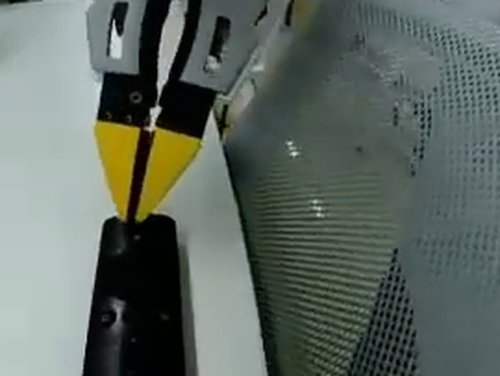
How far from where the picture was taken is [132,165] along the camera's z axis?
0.16m

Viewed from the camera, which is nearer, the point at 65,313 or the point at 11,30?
the point at 65,313

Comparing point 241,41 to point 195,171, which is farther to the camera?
point 195,171

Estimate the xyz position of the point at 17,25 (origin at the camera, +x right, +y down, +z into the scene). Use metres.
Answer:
(-0.500, -0.407, 0.741)

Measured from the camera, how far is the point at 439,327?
14.0 centimetres

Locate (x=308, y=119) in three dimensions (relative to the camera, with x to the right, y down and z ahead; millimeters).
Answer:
(37, -42, 239)

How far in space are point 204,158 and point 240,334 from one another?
0.492ft

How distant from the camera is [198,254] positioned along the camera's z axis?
19.7cm

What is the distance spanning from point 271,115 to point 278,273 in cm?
11.0

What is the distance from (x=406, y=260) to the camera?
0.16 meters

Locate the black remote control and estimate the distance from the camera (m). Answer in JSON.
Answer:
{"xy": [132, 367], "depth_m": 0.109}

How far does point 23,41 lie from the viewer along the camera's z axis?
0.58 meters

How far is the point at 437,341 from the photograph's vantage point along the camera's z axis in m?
0.14

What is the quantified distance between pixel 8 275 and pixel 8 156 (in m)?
0.13

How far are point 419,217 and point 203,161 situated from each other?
0.16m

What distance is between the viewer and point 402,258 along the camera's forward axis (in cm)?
16.5

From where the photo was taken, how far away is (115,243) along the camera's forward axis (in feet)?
0.54

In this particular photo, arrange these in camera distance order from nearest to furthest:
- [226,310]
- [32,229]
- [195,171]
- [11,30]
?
[226,310] → [32,229] → [195,171] → [11,30]
